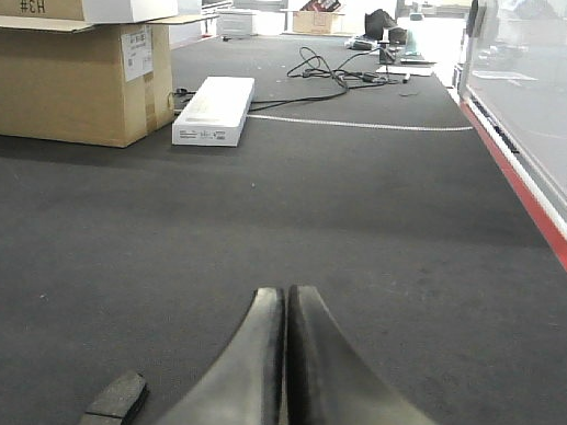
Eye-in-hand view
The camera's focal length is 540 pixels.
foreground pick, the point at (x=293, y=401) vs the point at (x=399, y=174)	The point at (x=293, y=401)
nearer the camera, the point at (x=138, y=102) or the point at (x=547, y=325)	The point at (x=547, y=325)
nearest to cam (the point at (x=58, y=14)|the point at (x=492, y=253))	The point at (x=492, y=253)
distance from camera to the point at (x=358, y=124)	136.1 centimeters
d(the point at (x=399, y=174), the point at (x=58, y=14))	87.4 centimeters
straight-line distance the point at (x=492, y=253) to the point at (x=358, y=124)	68.9 centimeters
